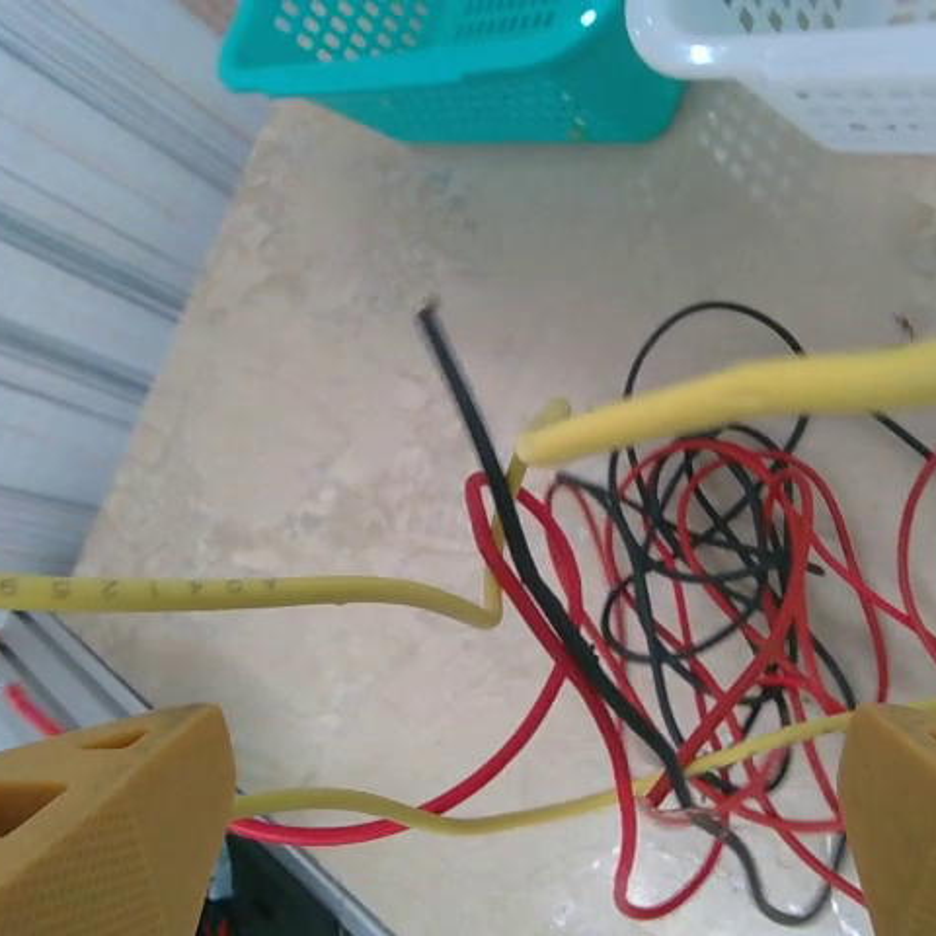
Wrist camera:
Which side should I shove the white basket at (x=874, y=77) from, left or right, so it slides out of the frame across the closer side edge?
left
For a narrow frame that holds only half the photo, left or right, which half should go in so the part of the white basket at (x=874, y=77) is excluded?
left
